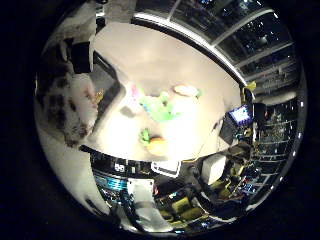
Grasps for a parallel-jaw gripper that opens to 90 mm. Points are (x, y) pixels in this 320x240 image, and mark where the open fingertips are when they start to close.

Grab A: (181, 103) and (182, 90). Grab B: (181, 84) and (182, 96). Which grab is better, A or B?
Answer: B

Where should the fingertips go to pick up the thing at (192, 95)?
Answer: [[186, 98], [187, 85]]

